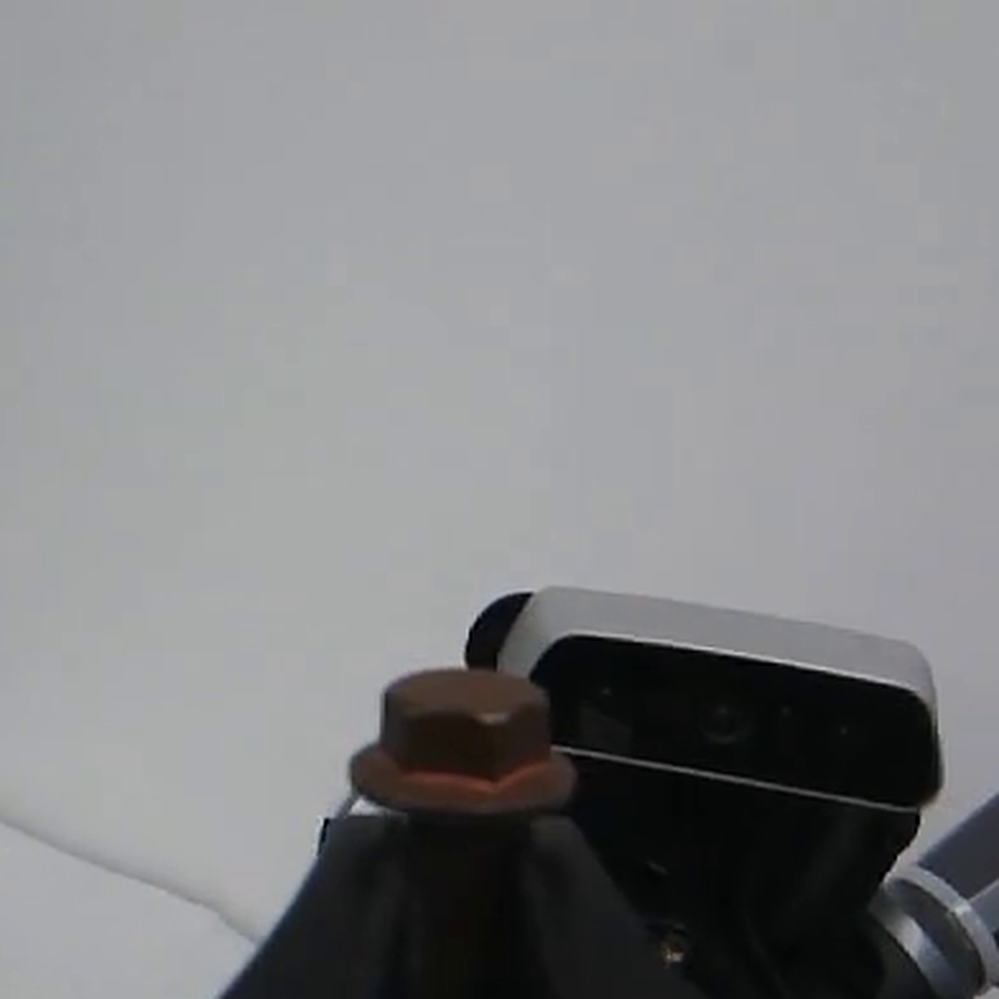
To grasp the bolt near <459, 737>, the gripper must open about 1.6 centimetres.
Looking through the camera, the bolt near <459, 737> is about 10.5 centimetres away.
